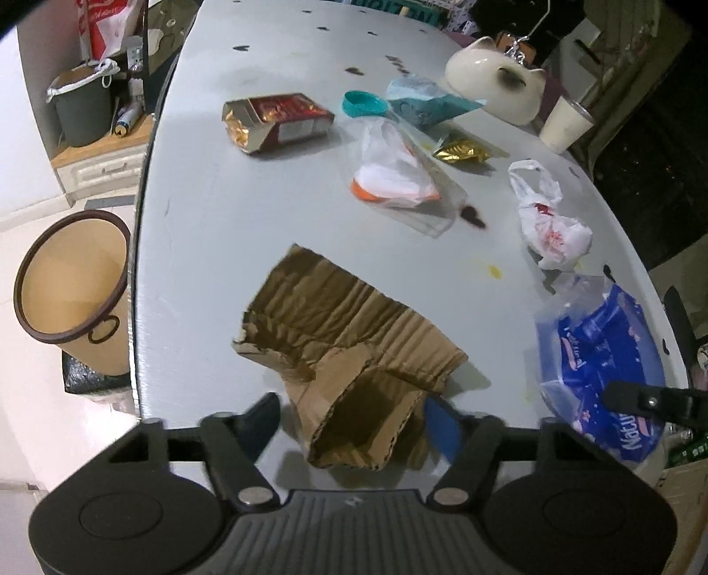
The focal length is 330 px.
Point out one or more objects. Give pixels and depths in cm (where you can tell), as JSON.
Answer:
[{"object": "white table", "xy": [212, 230], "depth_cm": 19.9}, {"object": "grey bucket", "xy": [84, 110]}]

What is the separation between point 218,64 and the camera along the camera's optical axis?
0.970 ft

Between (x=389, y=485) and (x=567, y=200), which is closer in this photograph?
(x=389, y=485)

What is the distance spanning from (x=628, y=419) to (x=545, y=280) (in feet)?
0.565

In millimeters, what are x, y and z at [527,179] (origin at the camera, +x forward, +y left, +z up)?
(313, -197, 164)

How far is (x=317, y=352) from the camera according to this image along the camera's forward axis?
0.518 feet

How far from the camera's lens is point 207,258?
0.625 feet

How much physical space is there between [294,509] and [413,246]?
0.216m

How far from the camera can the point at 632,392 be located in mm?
137

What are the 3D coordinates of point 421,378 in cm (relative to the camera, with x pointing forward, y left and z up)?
(16.0, -3.3, -2.7)

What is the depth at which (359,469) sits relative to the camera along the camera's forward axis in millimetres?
166

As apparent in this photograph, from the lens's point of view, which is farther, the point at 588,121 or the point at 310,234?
the point at 588,121

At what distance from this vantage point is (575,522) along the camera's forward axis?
0.144 ft

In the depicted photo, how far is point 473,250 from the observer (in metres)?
0.262

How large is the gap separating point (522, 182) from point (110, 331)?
59.7 cm

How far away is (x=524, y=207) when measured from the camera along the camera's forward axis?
0.284 m

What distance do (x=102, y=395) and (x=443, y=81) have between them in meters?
0.951

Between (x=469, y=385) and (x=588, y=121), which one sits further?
(x=588, y=121)
